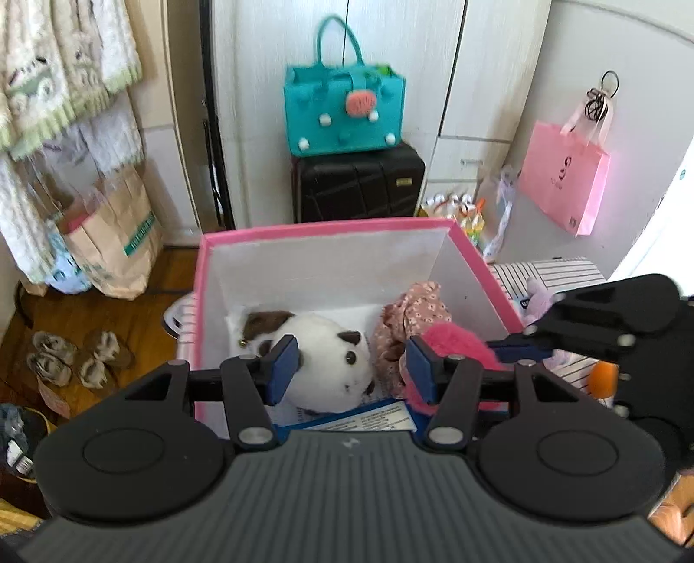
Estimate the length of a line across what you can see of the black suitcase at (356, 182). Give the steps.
True size ~ 35.4 cm
Edge pixels: (292, 186), (422, 178)
Apparent size = sqrt((422 - 292)**2 + (186 - 178)**2) = 130 px
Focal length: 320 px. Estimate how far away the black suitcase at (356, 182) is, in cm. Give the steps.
Distance = focal length * true size / apparent size = 320 * 35.4 / 130 = 87.1 cm
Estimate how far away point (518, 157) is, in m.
1.059
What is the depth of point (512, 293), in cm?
35.9
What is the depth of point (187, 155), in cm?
98.2
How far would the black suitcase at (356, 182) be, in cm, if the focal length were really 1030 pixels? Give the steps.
Distance = focal length * true size / apparent size = 1030 * 35.4 / 130 = 280.5 cm
